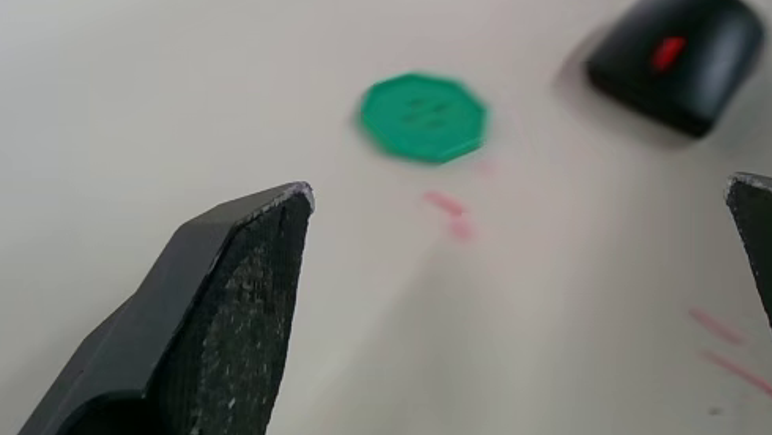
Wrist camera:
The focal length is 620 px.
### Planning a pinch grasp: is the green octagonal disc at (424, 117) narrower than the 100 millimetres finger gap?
Yes.

